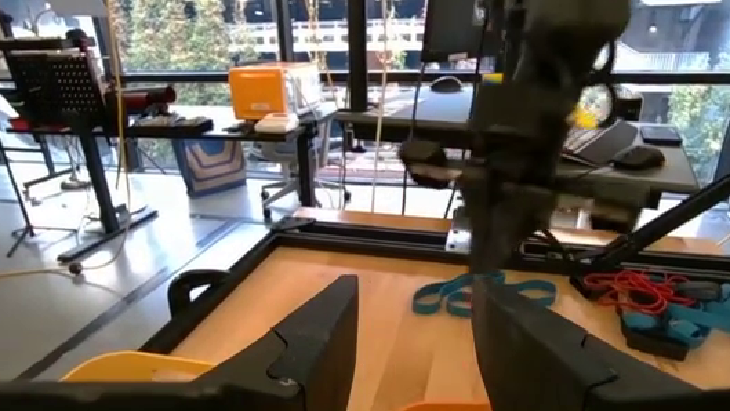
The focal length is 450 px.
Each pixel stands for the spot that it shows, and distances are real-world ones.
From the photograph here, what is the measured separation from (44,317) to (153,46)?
7.697ft

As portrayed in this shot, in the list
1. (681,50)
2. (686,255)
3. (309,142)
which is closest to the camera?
(686,255)

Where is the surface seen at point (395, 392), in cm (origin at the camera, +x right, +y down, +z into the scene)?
(3.0, 18.4, 43.5)

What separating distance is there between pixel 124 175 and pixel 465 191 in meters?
3.542

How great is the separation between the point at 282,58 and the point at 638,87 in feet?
8.540

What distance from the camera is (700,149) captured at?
3.118m

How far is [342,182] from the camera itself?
2.920 metres

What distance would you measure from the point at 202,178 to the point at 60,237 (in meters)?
1.005

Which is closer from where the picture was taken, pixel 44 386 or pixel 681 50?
pixel 44 386

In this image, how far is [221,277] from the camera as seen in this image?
1.999ft

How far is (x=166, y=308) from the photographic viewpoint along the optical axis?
2.120 metres

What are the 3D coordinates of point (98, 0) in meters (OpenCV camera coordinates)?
(-1.648, -1.268, 2.821)

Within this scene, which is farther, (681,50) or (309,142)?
(681,50)

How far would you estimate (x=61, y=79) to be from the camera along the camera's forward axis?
2.084 metres

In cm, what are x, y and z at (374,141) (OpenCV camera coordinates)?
(2.3, -15.3, 107.4)

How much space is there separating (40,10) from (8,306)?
2.209m

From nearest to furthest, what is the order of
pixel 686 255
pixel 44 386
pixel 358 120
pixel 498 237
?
pixel 44 386 → pixel 498 237 → pixel 686 255 → pixel 358 120

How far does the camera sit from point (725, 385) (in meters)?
0.425

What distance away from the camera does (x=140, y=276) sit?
7.905 feet

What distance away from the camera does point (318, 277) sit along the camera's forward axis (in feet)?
2.127

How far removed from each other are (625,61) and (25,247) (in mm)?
4076

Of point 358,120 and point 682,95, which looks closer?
point 358,120

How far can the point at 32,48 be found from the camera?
208.3 centimetres
